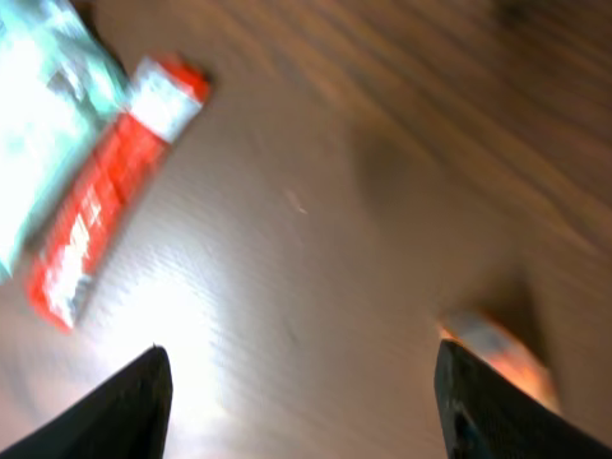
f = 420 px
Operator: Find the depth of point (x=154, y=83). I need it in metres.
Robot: About 0.201 m.
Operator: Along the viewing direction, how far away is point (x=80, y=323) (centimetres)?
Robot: About 23.2 cm from the camera.
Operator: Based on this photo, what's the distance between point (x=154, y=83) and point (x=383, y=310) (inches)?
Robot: Just about 6.6 in.
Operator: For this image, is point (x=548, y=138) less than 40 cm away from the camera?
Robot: yes
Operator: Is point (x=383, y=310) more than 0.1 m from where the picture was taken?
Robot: yes
